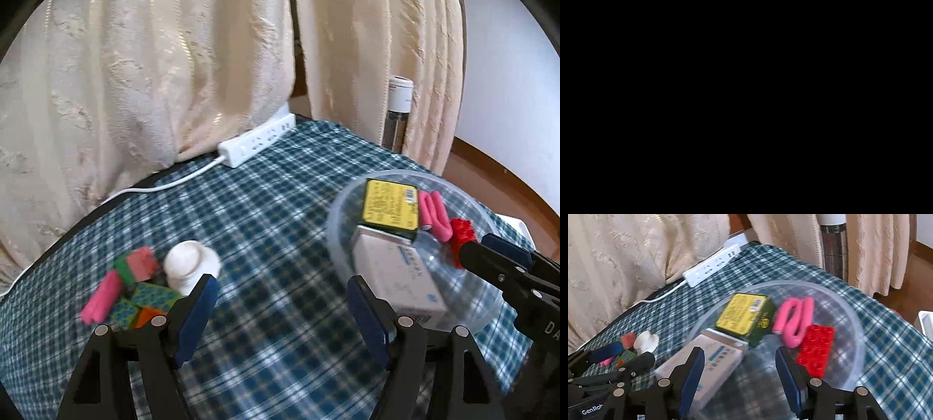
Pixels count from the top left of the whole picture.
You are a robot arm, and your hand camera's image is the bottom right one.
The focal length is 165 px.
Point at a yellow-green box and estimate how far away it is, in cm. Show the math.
Pixel: (744, 315)
Endpoints: (737, 338), (757, 294)
Size in the image = sqrt((757 - 737)^2 + (338 - 294)^2) = 48 px
True size ≈ 6.6 cm
Depth = focal length * true size / size in the image = 165 * 6.6 / 48 = 22.7 cm
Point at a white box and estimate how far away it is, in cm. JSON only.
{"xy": [711, 363], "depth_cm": 17.0}
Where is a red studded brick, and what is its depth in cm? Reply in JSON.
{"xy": [816, 350], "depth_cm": 15.3}
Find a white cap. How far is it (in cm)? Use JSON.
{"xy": [646, 341], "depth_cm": 29.0}
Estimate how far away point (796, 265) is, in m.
0.335
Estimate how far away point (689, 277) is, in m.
0.428
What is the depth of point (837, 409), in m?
0.061
